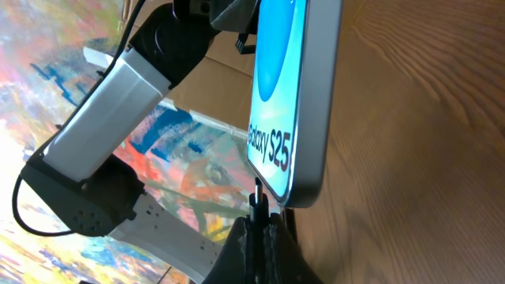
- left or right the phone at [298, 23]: Right
